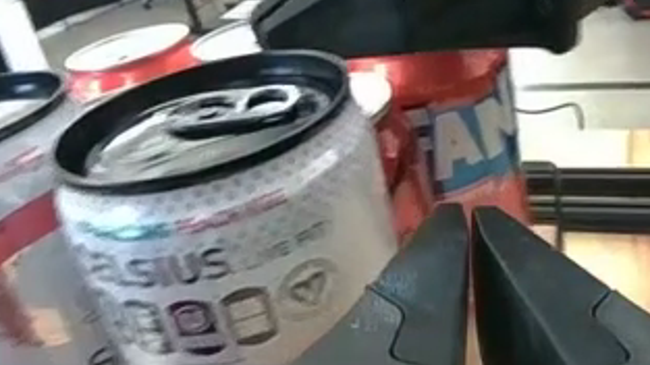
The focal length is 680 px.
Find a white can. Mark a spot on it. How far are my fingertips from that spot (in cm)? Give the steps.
Where the fingertips would meet: at (469, 233), depth ~ 11.0 cm
White can: at (223, 195), depth ~ 10.3 cm
Ahead = object depth - fingertip depth = 10.3 - 11.0 = -0.7 cm
Right of the fingertips ~ -3.8 cm
Down from the fingertips ~ -0.7 cm
Straight-line distance = sqrt(ahead**2 + right**2 + down**2) = sqrt((-0.7)**2 + (-3.8)**2 + (-0.7)**2) = 3.9 cm
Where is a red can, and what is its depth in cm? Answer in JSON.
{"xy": [140, 54], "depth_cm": 29.2}
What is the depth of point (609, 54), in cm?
306.5
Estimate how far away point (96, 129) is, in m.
0.129
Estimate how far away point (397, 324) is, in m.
0.066
